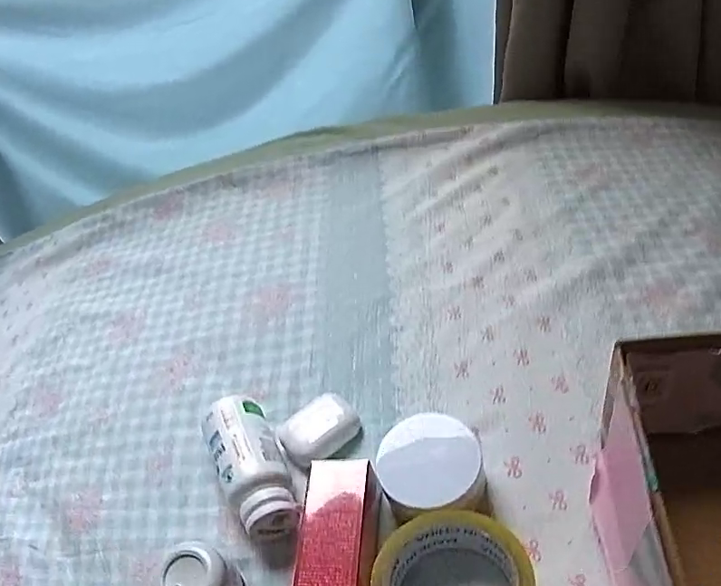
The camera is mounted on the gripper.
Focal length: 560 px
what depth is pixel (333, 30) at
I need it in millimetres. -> About 908 millimetres
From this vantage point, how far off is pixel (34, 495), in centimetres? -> About 43.7 centimetres
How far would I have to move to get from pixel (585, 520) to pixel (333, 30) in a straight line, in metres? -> About 0.876 metres
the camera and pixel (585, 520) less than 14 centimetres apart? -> Nope
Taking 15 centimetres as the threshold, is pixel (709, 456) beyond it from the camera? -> Yep
